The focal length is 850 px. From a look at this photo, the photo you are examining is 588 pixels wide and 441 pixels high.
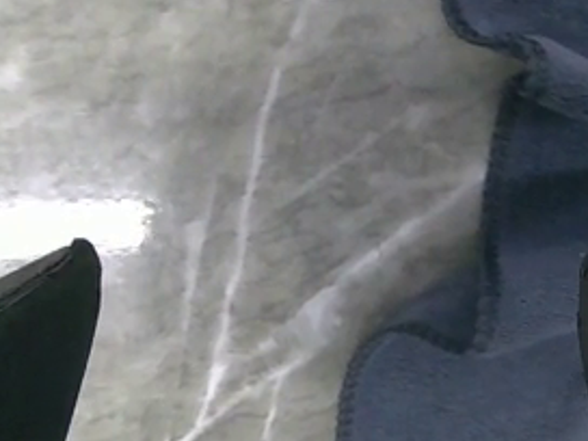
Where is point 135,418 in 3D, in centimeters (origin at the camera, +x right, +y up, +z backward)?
(-4.7, -5.9, -26.5)

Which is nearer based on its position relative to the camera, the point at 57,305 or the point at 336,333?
the point at 57,305

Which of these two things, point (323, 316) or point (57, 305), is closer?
point (57, 305)

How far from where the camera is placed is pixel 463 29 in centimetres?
22.2

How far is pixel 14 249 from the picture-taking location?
245 mm

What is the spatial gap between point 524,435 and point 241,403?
9.2cm

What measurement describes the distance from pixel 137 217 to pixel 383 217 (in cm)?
7.1

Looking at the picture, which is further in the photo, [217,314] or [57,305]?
[217,314]

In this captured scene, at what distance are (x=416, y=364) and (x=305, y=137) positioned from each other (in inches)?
3.17

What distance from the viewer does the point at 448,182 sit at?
0.809 feet

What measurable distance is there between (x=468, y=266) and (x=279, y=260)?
0.057 m

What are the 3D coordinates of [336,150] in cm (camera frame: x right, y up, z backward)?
(1.2, 2.0, -24.1)

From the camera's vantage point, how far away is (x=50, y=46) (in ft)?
0.745

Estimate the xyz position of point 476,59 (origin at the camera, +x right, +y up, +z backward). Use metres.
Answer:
(0.052, 0.046, -0.235)

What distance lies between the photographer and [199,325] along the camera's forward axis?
0.256 m

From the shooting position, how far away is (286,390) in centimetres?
26.5

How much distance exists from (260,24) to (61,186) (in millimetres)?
71

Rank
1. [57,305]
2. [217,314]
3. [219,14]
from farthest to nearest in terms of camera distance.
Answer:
[217,314] → [219,14] → [57,305]

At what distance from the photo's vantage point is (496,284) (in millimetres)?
241

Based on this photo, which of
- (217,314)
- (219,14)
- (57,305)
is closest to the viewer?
(57,305)

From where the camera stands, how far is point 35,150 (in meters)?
0.236

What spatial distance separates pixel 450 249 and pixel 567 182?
4.0cm

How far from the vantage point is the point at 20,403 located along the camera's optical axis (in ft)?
0.402
